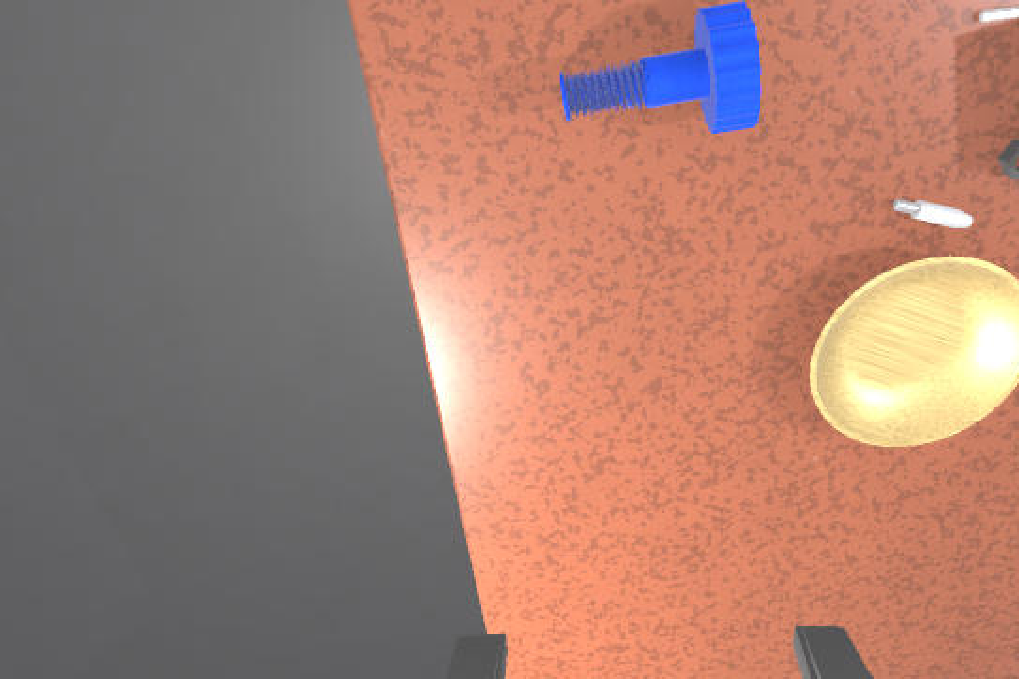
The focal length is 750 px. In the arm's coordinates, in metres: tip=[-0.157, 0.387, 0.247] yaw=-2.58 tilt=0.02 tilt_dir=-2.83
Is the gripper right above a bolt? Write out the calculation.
Bolt: pixel (685, 74)
Going straight down, the gripper lands at: (589, 165)
Offset right in the image ~ 0.037 m
Offset up in the image ~ 0.045 m
Image right, in the arm's axes = (cos(yaw), sin(yaw)) = (cos(-2.58), sin(-2.58)) = (-0.846, -0.533)
Image up, in the arm's axes = (-sin(yaw), cos(yaw)) = (0.533, -0.846)
Move = offset right * image right + offset up * image up = 0.037 * (-0.846, -0.533) + 0.045 * (0.533, -0.846) = (-0.007, -0.058) m
Goal = tip + move = (-0.157, 0.387) + (-0.007, -0.058) = (-0.164, 0.329) m
Distance to move = sqrt((-0.007)**2 + (-0.058)**2) = 0.058 m
Lined up (within 0.02 m)? 0.058 >= 0.02, so no
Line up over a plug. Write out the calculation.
Plug: pixel (935, 214)
Going straight down, the gripper lands at: (589, 165)
Offset right in the image ~ 0.161 m
Offset up in the image ~ -0.024 m
Image right, in the arm's axes = (cos(yaw), sin(yaw)) = (cos(-2.58), sin(-2.58)) = (-0.846, -0.533)
Image up, in the arm's axes = (-sin(yaw), cos(yaw)) = (0.533, -0.846)
Move = offset right * image right + offset up * image up = 0.161 * (-0.846, -0.533) + (-0.024) * (0.533, -0.846) = (-0.149, -0.066) m
Goal = tip + move = (-0.157, 0.387) + (-0.149, -0.066) = (-0.306, 0.321) m
Distance to move = sqrt((-0.149)**2 + (-0.066)**2) = 0.163 m
Lined up already (within 0.02 m)? 0.163 >= 0.02, so no
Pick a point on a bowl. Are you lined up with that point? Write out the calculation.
Bowl: pixel (923, 351)
Going straight down, the gripper lands at: (589, 165)
Offset right in the image ~ 0.175 m
Offset up in the image ~ -0.103 m
Image right, in the arm's axes = (cos(yaw), sin(yaw)) = (cos(-2.58), sin(-2.58)) = (-0.846, -0.533)
Image up, in the arm's axes = (-sin(yaw), cos(yaw)) = (0.533, -0.846)
Move = offset right * image right + offset up * image up = 0.175 * (-0.846, -0.533) + (-0.103) * (0.533, -0.846) = (-0.203, -0.006) m
Goal = tip + move = (-0.157, 0.387) + (-0.203, -0.006) = (-0.360, 0.381) m
Distance to move = sqrt((-0.203)**2 + (-0.006)**2) = 0.203 m
Lined up (within 0.02 m)? 0.203 >= 0.02, so no
